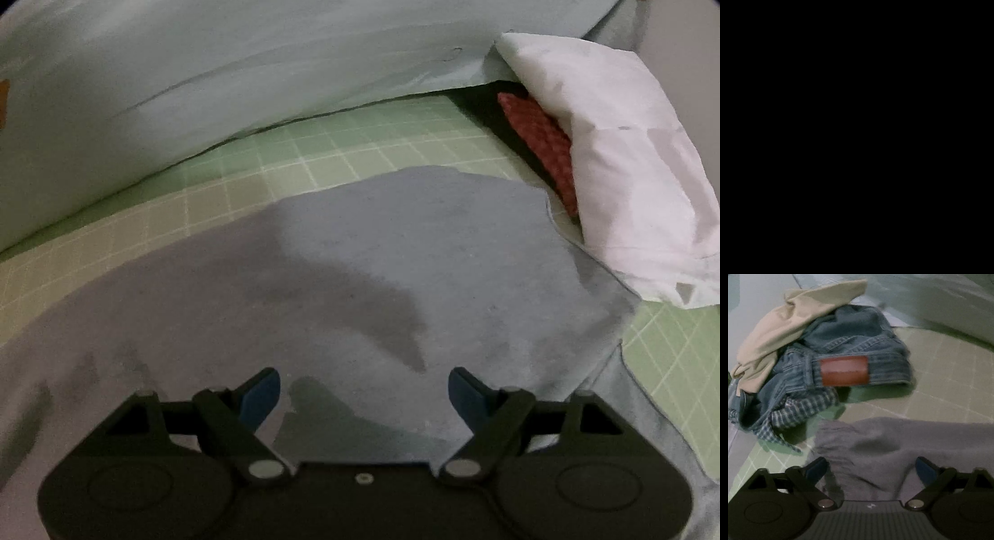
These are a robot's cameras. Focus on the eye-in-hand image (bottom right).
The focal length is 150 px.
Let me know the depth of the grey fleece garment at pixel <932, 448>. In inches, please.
5.7in
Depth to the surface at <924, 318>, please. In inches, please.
11.9in
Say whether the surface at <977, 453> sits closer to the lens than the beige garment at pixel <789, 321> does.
Yes
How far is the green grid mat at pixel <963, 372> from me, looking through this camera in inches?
8.3in
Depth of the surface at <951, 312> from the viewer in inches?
9.2in
